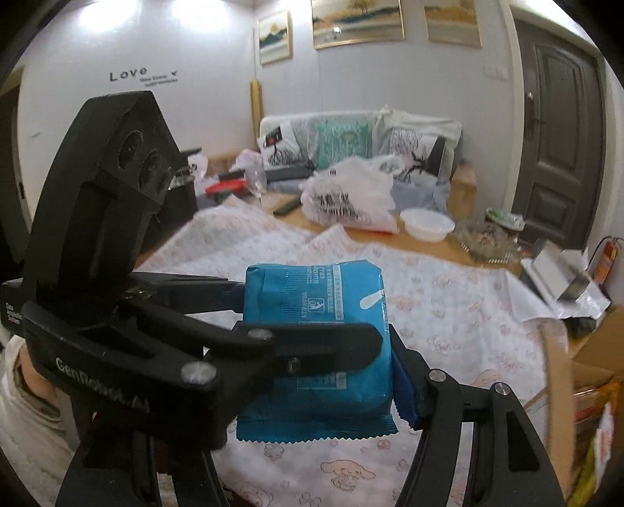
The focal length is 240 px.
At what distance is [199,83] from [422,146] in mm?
1896

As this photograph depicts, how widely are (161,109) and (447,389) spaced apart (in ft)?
7.231

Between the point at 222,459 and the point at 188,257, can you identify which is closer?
the point at 222,459

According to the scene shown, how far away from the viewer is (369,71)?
1.352 m

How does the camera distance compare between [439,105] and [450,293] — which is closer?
[450,293]

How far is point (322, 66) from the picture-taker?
151.1 centimetres

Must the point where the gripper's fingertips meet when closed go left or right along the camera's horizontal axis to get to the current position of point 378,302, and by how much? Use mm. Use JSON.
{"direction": "right", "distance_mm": 28}

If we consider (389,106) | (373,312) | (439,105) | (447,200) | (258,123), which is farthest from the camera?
(258,123)

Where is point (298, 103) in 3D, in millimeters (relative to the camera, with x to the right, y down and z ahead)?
(-115, -1472, 1819)

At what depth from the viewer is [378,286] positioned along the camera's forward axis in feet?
0.346

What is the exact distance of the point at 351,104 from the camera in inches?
62.63

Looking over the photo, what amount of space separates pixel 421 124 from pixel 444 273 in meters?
1.403

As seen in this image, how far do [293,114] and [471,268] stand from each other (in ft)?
6.924

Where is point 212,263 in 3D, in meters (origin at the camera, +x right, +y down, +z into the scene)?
(-0.205, -0.003, 0.469)

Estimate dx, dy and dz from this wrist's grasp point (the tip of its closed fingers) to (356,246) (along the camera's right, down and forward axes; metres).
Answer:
(0.095, -0.078, 0.379)

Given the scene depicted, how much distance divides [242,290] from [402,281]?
32.7 centimetres

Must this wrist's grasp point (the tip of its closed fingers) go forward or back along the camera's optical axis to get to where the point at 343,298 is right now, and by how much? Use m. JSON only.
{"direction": "back", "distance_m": 0.026}

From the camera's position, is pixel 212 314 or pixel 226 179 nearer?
pixel 212 314

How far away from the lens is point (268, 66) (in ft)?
5.696

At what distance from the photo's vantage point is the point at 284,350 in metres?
0.069

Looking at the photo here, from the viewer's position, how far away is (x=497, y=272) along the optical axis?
1.250 feet

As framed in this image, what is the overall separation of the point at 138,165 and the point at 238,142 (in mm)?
2393

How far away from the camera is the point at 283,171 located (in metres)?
1.687

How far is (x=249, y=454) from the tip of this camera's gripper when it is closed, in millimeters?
164

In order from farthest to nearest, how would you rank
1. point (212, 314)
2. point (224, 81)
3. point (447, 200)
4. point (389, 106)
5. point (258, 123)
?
1. point (258, 123)
2. point (224, 81)
3. point (389, 106)
4. point (447, 200)
5. point (212, 314)

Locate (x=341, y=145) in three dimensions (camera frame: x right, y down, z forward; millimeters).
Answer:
(218, -857, 1555)

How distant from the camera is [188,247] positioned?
49.7cm
